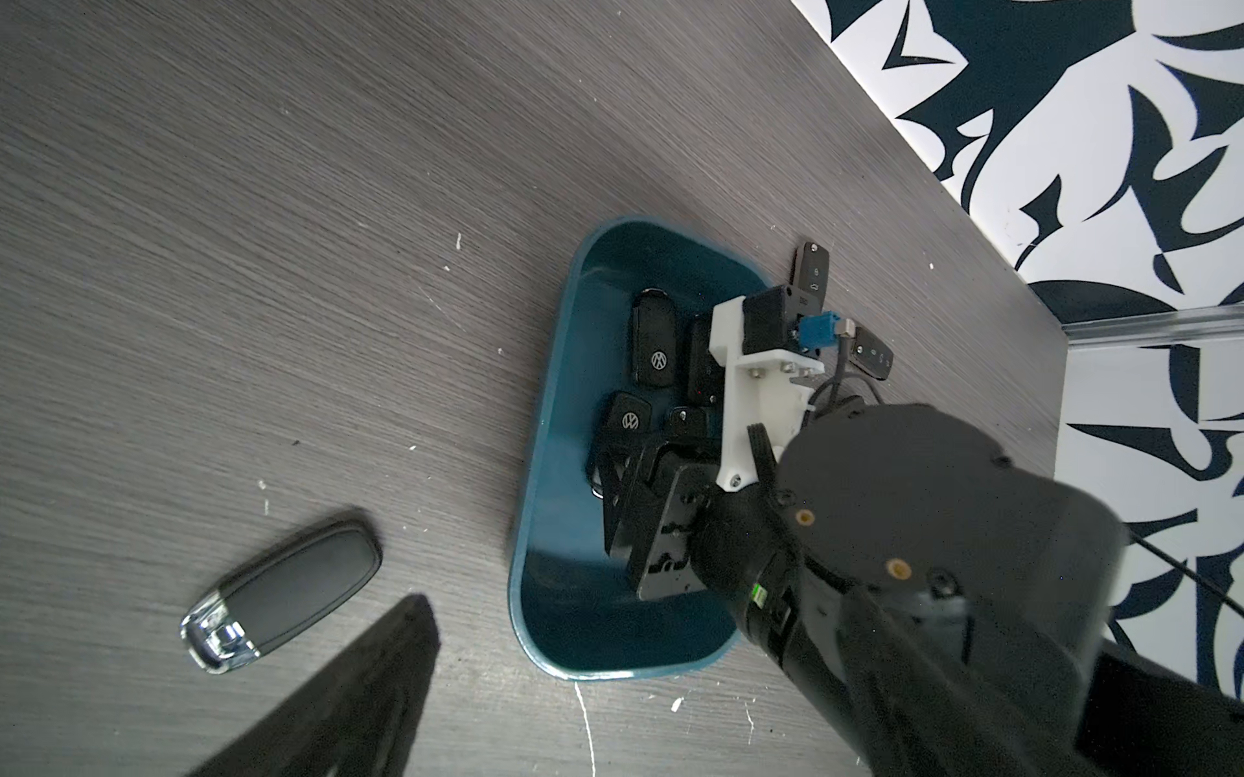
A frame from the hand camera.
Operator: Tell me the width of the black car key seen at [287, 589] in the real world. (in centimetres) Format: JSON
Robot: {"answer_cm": 3.9}
